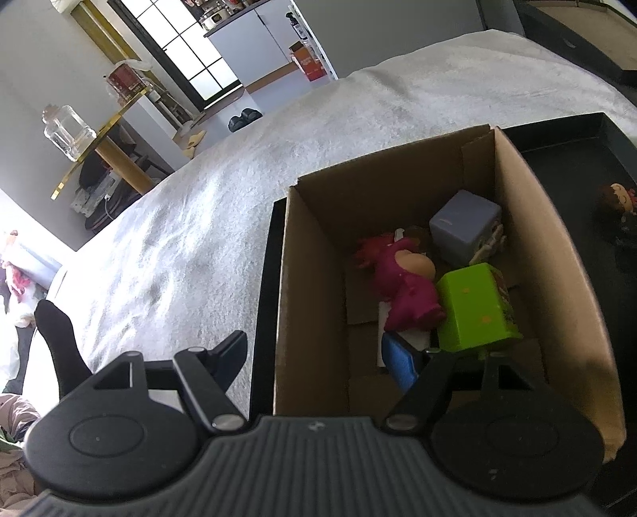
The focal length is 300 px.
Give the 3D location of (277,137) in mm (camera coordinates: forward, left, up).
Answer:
(494, 65, 227)

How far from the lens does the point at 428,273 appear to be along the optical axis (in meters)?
0.165

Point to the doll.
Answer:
(614,198)

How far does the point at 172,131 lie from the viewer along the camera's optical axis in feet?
7.923

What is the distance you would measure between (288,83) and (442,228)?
2238 mm

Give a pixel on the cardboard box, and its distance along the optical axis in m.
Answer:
(557, 278), 0.106 m

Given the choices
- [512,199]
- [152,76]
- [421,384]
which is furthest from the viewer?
[152,76]

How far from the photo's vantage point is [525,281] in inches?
6.13

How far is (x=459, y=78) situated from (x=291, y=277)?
0.417m

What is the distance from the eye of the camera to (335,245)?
0.776 ft

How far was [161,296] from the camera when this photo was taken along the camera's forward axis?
0.384 meters

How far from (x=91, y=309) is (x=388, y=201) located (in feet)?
2.142

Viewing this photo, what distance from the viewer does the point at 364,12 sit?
3.145 feet

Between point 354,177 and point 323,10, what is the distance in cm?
131.6

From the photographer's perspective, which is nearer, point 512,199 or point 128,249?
point 512,199

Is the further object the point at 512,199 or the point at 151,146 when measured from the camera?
the point at 151,146

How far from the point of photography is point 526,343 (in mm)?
146

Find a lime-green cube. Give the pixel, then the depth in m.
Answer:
(473,306), 0.140 m

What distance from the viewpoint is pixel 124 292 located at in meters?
0.466

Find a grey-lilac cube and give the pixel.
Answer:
(466, 222)

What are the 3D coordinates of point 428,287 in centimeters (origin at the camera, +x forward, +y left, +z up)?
(15.5, -6.3, -1.3)
